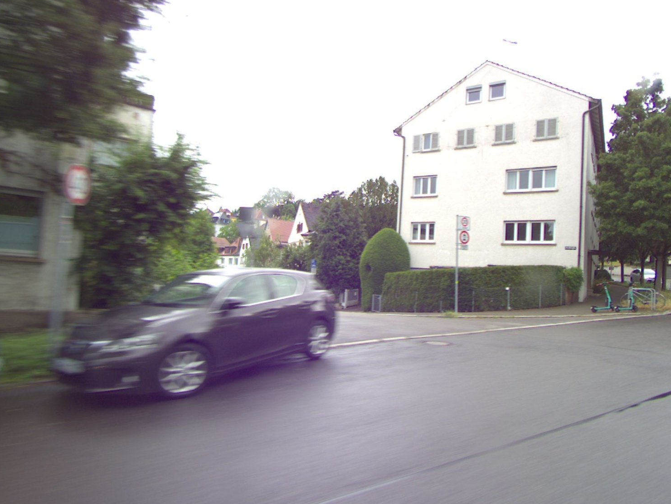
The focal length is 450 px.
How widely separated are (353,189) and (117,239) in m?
34.2

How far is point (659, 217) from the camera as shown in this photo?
822 inches

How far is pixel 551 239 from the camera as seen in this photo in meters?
25.4

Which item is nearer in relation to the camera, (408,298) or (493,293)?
(493,293)

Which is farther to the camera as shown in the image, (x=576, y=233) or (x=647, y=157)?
(x=576, y=233)

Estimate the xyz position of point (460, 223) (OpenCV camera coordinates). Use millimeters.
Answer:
(5614, -1244, 20140)

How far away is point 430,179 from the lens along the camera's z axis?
33202 millimetres

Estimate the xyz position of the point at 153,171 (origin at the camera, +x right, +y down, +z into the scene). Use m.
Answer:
(-4.33, -1.82, 10.56)

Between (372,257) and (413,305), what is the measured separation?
5.86 meters

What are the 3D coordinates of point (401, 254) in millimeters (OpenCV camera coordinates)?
(4268, 154, 28823)

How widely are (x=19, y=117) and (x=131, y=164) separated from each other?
500 centimetres

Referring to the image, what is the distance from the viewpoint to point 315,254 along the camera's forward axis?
1392 inches

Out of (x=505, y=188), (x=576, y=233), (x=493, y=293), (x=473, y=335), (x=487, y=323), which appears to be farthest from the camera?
(x=505, y=188)

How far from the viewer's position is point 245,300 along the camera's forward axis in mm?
6619

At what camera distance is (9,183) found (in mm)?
9258

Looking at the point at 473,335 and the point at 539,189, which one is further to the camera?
the point at 539,189

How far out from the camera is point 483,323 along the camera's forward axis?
1151cm

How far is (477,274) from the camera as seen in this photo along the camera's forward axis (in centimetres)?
2135

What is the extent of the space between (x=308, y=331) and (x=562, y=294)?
19029mm

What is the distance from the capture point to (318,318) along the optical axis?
7387mm

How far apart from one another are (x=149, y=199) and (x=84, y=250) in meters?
1.77

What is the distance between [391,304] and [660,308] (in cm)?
1236

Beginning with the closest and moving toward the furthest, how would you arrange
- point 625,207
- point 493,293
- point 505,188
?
point 493,293
point 625,207
point 505,188
